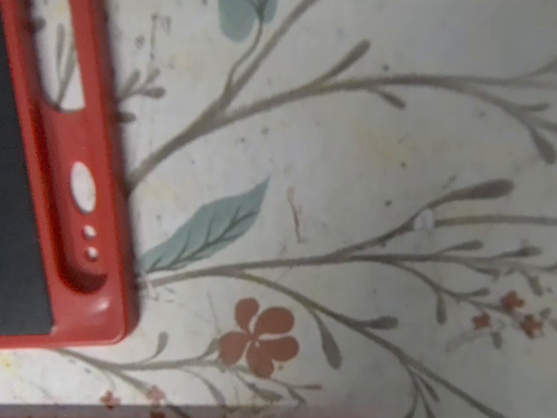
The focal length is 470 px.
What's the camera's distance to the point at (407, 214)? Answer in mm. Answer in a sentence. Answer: Relative to the camera, the point at (407, 214) sits at a depth of 86 mm.
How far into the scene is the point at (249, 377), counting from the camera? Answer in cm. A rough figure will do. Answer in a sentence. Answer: The depth of the point at (249, 377) is 9 cm.
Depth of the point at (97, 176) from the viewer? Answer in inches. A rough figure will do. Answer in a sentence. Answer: The z-distance from the camera to the point at (97, 176) is 4 in.
